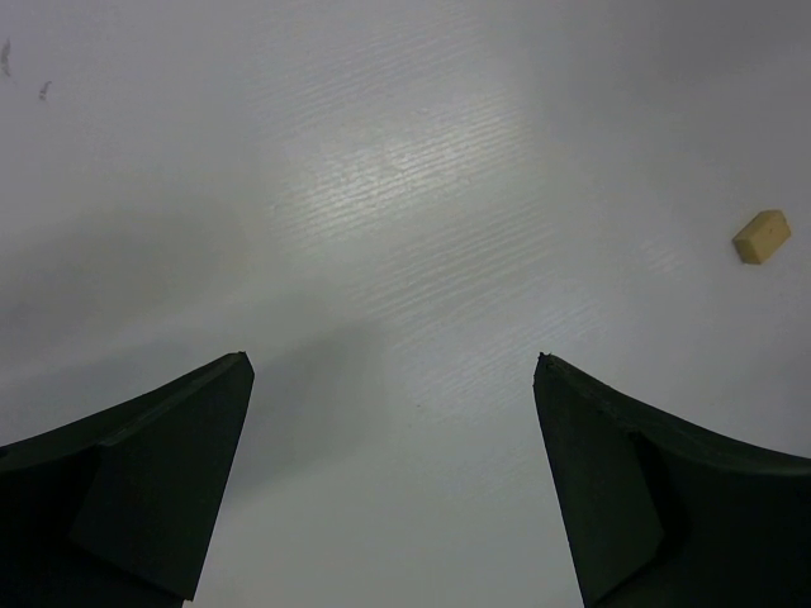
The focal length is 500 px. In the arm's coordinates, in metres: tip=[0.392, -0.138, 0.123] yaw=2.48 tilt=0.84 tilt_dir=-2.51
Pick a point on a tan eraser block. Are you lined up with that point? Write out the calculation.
Tan eraser block: at (767, 231)
Where the gripper would land if lowered vertically: (334, 326)
Error right in the picture ~ 0.284 m
Error up in the picture ~ 0.050 m
Picture right, in the arm's axes = (cos(yaw), sin(yaw)) = (cos(2.48), sin(2.48)) = (-0.789, 0.614)
Picture up, in the arm's axes = (-sin(yaw), cos(yaw)) = (-0.614, -0.789)
Move = error right * picture right + error up * picture up = 0.284 * (-0.789, 0.614) + 0.050 * (-0.614, -0.789) = (-0.255, 0.135) m
Target = tip + move = (0.392, -0.138) + (-0.255, 0.135) = (0.137, -0.003) m
Distance to move = sqrt((-0.255)**2 + 0.135**2) = 0.289 m
Lined up (within 0.02 m)? 0.289 >= 0.02, so no
